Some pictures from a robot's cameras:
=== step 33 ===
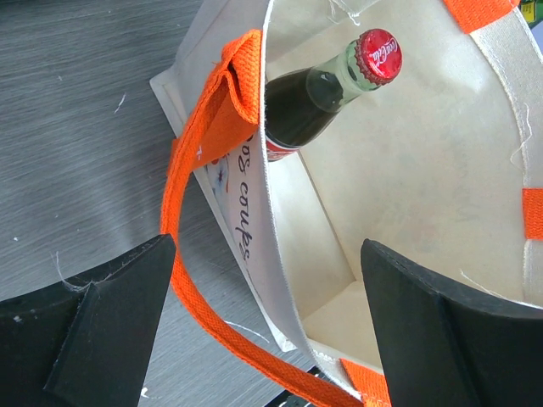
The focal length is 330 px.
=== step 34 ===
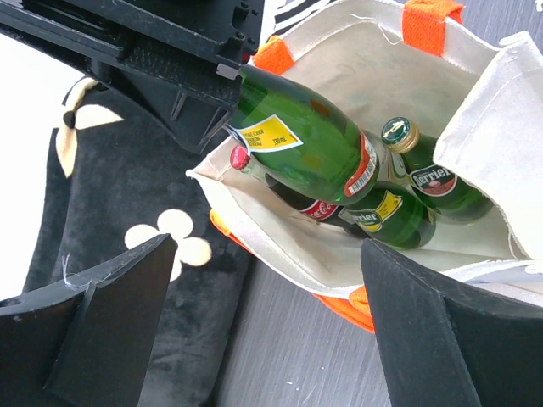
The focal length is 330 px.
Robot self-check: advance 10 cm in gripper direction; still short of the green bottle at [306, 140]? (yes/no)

No.

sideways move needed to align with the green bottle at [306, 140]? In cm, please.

Relative to the jaws, the side-to-side position of the green bottle at [306, 140] is 2.3 cm right.

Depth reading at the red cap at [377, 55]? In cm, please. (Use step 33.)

The z-distance from the camera to the red cap at [377, 55] is 16.2 cm.

